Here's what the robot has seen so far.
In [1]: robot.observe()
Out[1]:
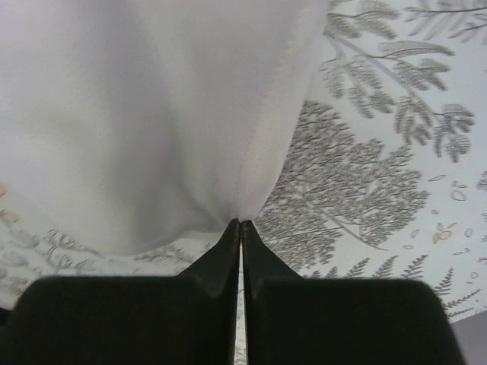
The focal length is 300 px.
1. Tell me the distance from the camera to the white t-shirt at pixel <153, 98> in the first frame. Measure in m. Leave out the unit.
0.119
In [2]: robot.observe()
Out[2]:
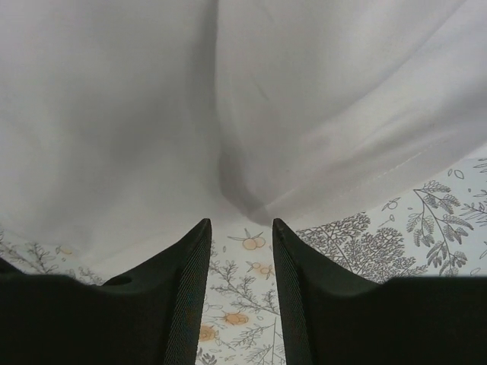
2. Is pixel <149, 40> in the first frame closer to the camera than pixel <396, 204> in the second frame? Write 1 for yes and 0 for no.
1
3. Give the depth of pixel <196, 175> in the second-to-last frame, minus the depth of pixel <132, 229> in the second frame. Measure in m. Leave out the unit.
-0.046
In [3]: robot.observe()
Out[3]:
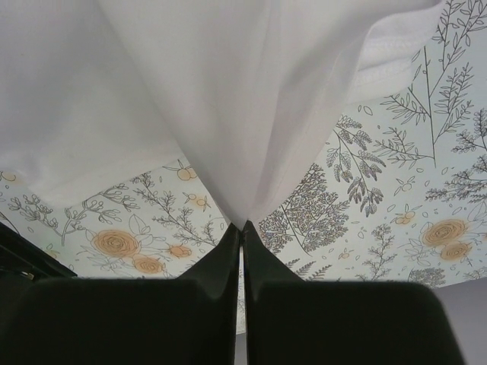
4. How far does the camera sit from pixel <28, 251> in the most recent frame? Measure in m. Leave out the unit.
0.268
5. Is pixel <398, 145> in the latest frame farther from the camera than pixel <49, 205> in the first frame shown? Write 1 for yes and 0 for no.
1
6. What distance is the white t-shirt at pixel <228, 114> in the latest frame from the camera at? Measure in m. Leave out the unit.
0.180
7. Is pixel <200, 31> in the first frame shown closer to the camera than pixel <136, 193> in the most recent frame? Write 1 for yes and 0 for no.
1
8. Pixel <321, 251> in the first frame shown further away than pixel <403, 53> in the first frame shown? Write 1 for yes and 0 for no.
1
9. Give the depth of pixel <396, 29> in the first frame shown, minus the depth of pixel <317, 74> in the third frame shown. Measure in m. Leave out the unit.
-0.060
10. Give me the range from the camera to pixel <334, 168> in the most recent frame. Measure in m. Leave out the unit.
0.221
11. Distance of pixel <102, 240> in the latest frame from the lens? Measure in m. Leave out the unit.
0.260
